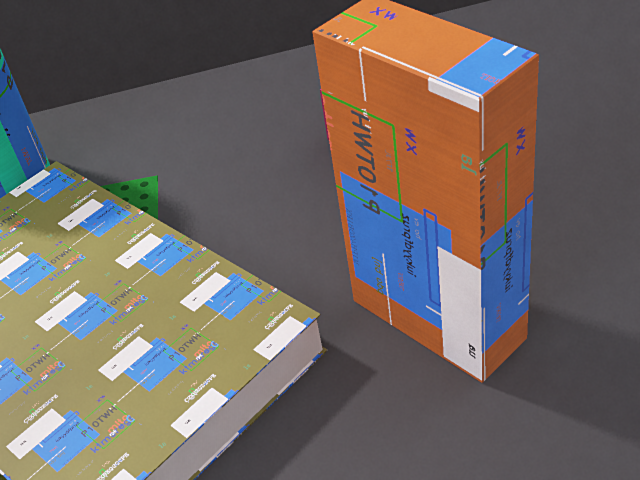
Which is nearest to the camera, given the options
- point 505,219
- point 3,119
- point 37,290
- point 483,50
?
point 483,50

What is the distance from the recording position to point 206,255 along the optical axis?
49.3 cm

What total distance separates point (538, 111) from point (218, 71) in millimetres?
242

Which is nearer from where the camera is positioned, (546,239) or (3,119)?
(546,239)

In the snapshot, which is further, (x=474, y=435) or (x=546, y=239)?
(x=546, y=239)

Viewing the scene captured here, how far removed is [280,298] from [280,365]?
0.119 feet

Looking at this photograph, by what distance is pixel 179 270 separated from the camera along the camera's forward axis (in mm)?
487

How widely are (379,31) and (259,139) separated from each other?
0.25 meters

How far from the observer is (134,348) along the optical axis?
17.72 inches

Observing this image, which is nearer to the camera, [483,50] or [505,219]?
[483,50]

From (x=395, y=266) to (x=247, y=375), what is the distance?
89mm

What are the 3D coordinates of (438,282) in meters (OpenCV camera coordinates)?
(0.055, 0.020, 0.419)

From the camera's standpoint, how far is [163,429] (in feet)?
1.35

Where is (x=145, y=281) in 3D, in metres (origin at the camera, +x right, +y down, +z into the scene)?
(-0.094, 0.022, 0.484)

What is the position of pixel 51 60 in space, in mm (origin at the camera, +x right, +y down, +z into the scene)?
(-290, -194, 973)

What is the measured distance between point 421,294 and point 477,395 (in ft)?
0.18

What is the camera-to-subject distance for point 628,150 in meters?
0.56

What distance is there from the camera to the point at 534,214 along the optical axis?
0.53 metres

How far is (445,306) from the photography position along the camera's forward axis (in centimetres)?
42.6

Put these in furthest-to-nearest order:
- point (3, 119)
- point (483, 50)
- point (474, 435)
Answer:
point (3, 119) > point (474, 435) > point (483, 50)

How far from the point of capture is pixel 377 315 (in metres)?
0.48

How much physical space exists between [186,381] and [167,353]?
22mm

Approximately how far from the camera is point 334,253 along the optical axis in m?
0.52
